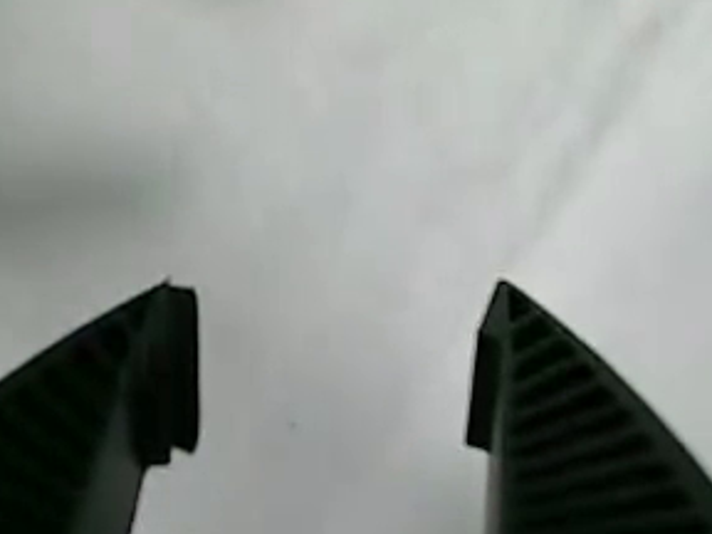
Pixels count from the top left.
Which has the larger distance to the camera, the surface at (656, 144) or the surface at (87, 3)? the surface at (656, 144)
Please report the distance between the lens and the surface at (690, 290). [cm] 18.3 centimeters
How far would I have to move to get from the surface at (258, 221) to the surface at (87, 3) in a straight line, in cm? 4.1 centimeters
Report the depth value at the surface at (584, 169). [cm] 16.6 centimeters
